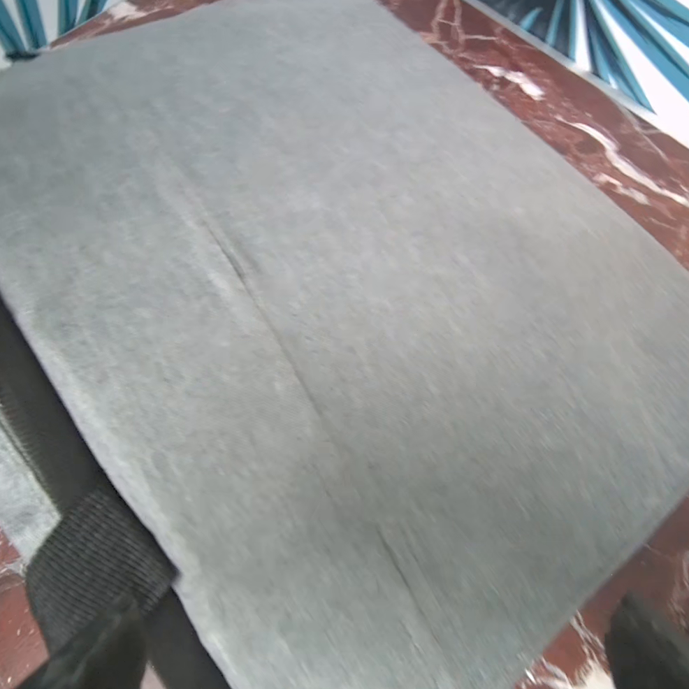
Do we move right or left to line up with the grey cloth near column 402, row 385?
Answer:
right
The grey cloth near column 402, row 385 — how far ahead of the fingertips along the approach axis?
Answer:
approx. 4.7 inches
